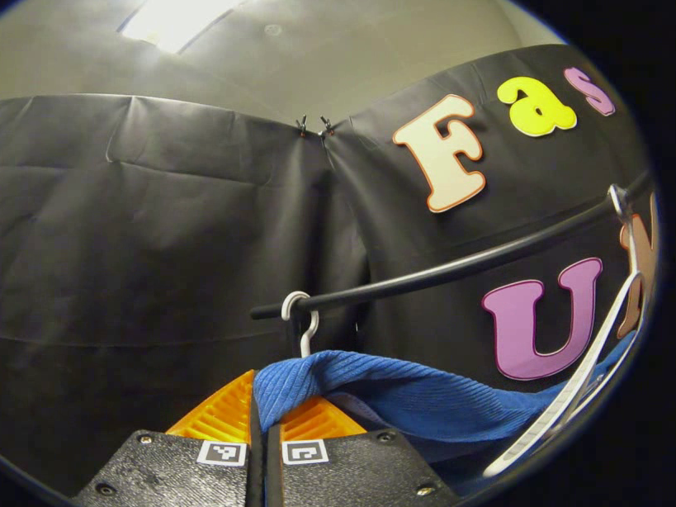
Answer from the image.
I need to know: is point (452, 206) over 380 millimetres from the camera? yes
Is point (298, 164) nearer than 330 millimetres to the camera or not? no
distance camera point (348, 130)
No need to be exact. The photo places point (348, 130) at a depth of 867 millimetres.
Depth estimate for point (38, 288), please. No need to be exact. From the look of it, point (38, 288) is 195 millimetres from the camera.
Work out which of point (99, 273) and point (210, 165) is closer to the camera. In the depth comparison of point (99, 273) and point (210, 165), the closer one is point (99, 273).
